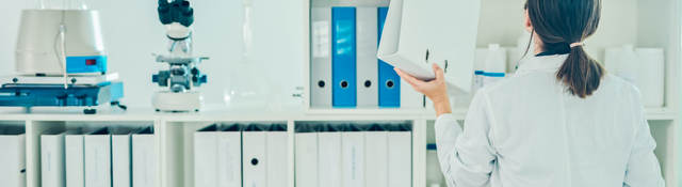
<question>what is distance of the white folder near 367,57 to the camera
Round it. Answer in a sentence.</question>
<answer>It's 2.5 m away.</answer>
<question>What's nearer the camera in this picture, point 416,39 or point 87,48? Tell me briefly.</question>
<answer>point 416,39</answer>
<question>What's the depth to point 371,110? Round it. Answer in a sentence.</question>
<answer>It's about 2.4 m away.</answer>
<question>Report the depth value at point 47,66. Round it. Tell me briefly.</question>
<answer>Somewhere near 2.5 m.</answer>
